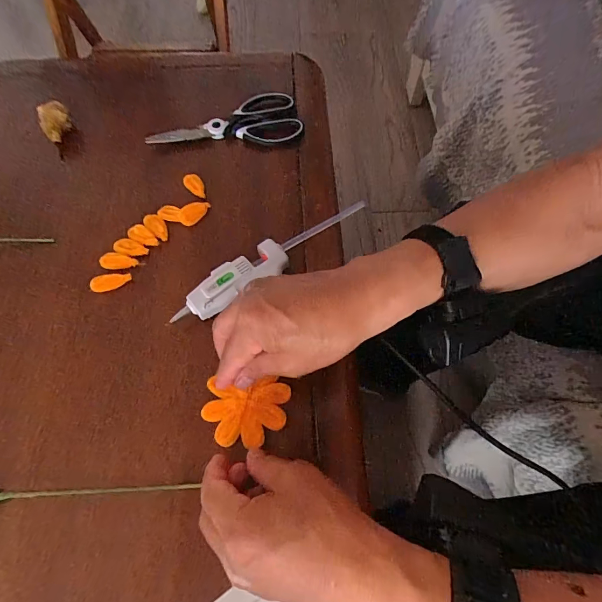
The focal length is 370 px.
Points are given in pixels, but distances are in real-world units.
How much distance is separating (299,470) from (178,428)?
14.0 cm

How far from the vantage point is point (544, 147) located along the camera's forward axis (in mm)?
521

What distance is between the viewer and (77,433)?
0.35m

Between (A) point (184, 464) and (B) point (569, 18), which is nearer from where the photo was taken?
(A) point (184, 464)

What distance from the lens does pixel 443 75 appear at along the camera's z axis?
0.72 m

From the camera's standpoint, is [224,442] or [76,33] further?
[76,33]

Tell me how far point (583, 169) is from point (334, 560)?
0.31 m

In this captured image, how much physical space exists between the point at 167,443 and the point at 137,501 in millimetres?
50

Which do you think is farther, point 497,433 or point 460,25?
point 460,25

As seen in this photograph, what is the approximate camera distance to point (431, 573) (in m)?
0.21

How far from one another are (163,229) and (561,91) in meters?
0.59

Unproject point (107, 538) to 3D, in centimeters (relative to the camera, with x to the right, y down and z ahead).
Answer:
(-16.0, 19.6, 30.5)

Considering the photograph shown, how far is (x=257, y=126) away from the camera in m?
0.48

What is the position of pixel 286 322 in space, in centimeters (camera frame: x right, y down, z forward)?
(-1.0, 1.5, 25.3)

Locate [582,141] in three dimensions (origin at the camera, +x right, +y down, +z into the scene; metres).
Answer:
(0.387, -0.218, 0.506)

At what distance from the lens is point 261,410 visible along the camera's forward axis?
33.5 cm

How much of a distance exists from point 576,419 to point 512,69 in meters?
0.51

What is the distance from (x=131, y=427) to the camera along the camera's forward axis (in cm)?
34.7

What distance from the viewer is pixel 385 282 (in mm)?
261

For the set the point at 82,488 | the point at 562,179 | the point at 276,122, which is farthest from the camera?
the point at 276,122

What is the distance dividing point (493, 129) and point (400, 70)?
53.4 centimetres

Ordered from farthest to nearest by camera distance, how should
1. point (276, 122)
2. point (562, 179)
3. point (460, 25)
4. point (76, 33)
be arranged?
point (76, 33)
point (460, 25)
point (276, 122)
point (562, 179)

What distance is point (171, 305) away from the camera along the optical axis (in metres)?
0.38
